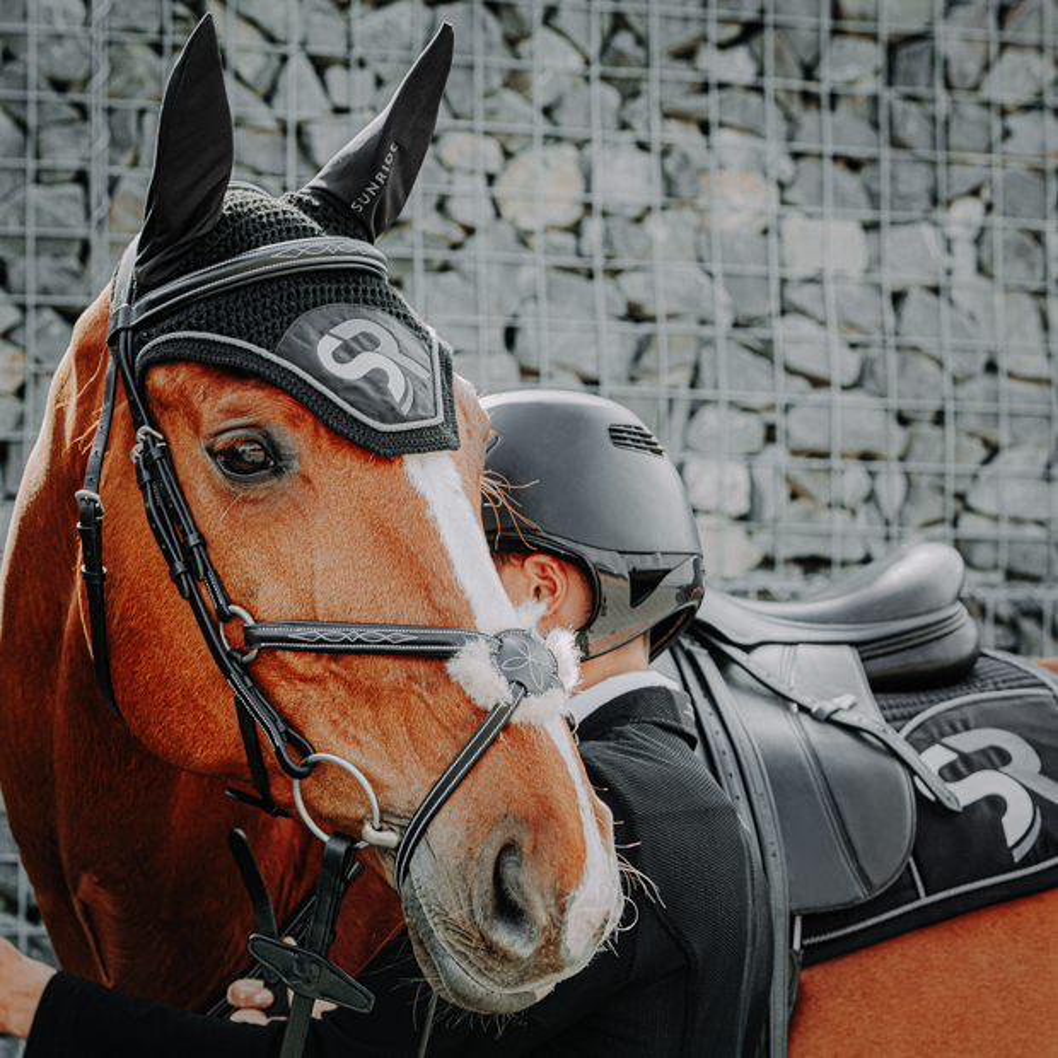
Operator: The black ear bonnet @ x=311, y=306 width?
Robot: roughly 29.2 cm
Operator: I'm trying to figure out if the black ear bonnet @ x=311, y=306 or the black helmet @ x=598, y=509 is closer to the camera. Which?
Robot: the black ear bonnet
